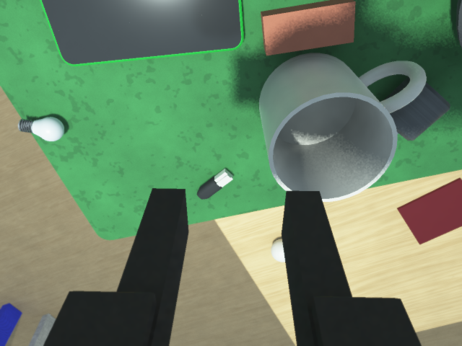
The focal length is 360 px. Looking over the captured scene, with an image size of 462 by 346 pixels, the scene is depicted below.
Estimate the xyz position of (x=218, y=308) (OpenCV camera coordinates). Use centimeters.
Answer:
(-5.9, 63.7, 166.7)

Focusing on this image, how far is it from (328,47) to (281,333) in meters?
1.76

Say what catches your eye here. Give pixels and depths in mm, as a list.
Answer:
- plug [214, 184]: 356 mm
- bulb [43, 127]: 309 mm
- tile [434, 212]: 396 mm
- block [308, 26]: 265 mm
- mug [331, 128]: 331 mm
- phone [141, 28]: 275 mm

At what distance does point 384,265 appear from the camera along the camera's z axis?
0.45 meters

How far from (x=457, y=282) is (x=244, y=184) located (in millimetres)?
328

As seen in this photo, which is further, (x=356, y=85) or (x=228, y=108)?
(x=228, y=108)

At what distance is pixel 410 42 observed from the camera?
292 millimetres

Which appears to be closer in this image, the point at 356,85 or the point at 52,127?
the point at 356,85

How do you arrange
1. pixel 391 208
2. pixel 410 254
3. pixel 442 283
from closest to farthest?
pixel 391 208
pixel 410 254
pixel 442 283

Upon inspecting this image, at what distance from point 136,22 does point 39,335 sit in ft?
5.69

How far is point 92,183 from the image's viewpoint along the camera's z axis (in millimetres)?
368

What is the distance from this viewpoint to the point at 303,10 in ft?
0.85

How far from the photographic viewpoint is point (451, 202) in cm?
38.8

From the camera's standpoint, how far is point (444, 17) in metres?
0.28

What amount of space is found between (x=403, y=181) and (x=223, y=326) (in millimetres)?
1578

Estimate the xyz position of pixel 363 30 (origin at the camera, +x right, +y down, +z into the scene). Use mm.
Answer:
(106, -114, 286)

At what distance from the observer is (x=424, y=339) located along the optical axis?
6.019ft

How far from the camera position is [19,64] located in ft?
0.98
